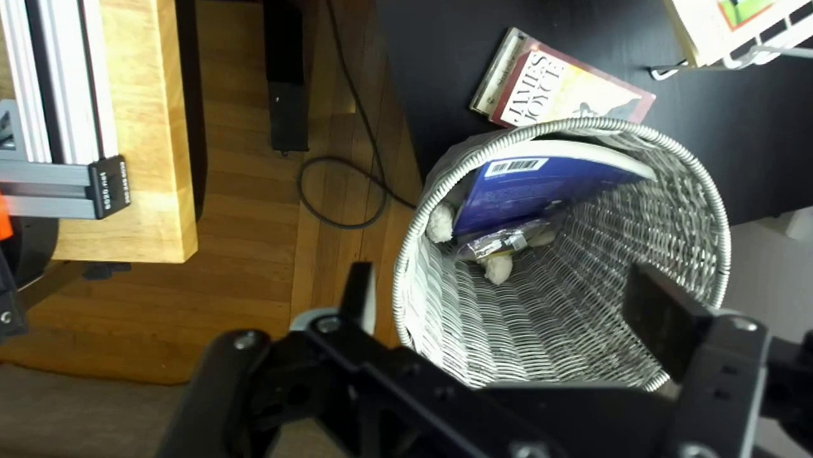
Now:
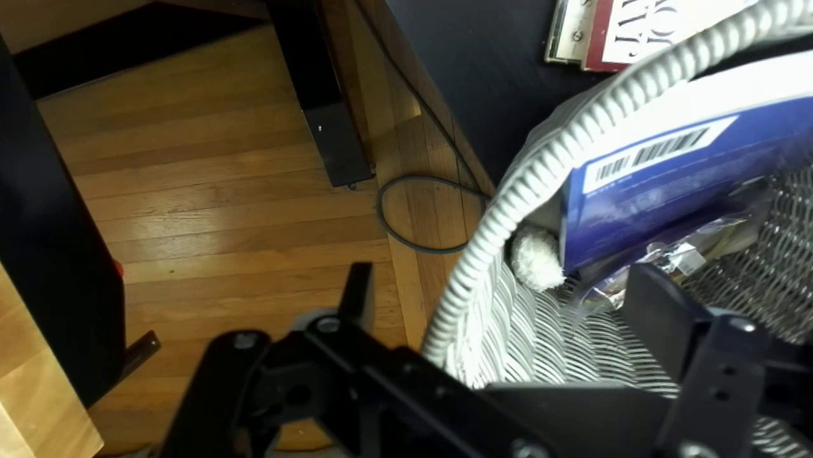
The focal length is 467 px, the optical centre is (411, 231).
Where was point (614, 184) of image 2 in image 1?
[497, 177]
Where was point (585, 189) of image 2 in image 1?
[486, 175]
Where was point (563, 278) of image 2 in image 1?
[450, 237]
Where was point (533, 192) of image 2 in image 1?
[475, 161]
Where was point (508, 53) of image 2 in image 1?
[450, 96]
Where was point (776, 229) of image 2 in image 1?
[564, 235]
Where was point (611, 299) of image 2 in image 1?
[475, 252]
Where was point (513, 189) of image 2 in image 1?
[468, 159]
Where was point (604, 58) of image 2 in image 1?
[501, 118]
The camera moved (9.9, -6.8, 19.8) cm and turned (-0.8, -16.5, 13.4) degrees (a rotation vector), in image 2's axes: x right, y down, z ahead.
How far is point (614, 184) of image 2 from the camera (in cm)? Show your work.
Same point in image 1: (497, 177)
Lens distortion: small
With the camera's turn undone = (497, 177) rotated by (0.8, 16.5, -13.4) degrees = (629, 128)
Shift in y = 128 - 184 = -56 px
Pixels from centre = 128 - 231 = -103 px
Depth = (focal length × move down - pixels from centre × move ahead) / shift = (467 × (-6.8) - (-103) × 19.8) / (-56) = (-3175.6 - (-2039.4)) / (-56) = -1136.2 / (-56) = 20.3 cm
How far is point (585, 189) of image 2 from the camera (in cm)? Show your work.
Same point in image 1: (486, 175)
Lens distortion: small
With the camera's turn undone = (486, 175) rotated by (0.8, 16.5, -13.4) degrees = (616, 129)
Shift in y = 129 - 189 = -60 px
Pixels from centre = 129 - 231 = -102 px
Depth = (focal length × move down - pixels from centre × move ahead) / shift = (467 × (-6.8) - (-102) × 19.8) / (-60) = (-3175.6 - (-2019.6)) / (-60) = -1156 / (-60) = 19.3 cm
